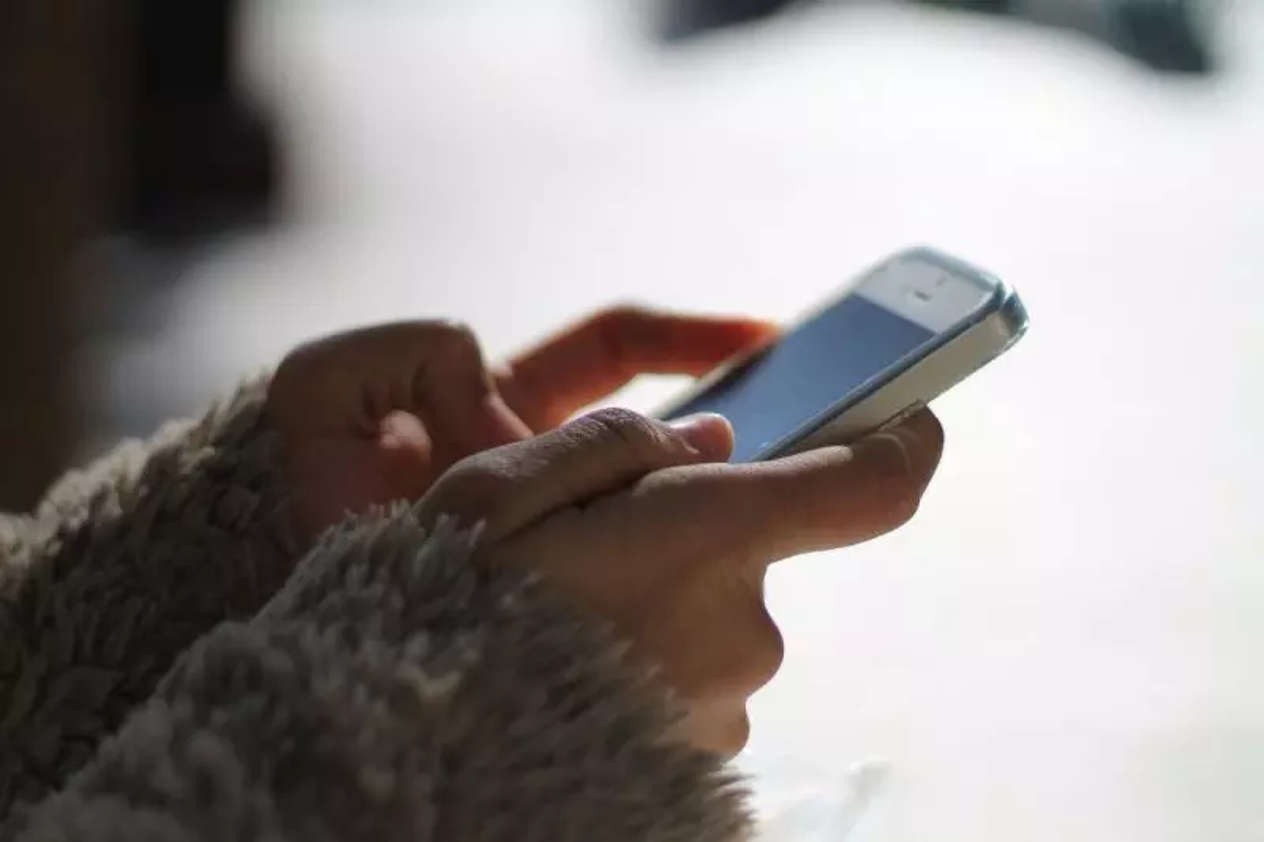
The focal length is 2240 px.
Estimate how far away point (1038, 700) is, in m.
0.532
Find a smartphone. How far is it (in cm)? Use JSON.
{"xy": [865, 356], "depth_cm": 48.8}
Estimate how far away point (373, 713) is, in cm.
37.3
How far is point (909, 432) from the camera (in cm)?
45.7
